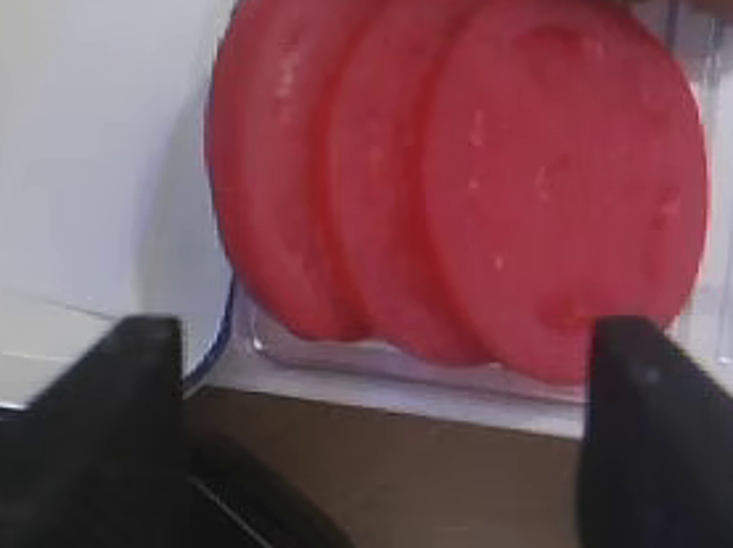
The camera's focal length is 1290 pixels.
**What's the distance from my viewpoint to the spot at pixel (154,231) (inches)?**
11.4 in

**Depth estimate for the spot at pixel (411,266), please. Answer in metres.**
0.243 m

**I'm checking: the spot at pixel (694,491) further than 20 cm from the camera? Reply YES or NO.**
NO

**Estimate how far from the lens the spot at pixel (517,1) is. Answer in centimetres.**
25.4 cm

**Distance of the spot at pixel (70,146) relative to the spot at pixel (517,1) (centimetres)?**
10.6 cm

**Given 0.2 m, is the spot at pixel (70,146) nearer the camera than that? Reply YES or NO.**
NO

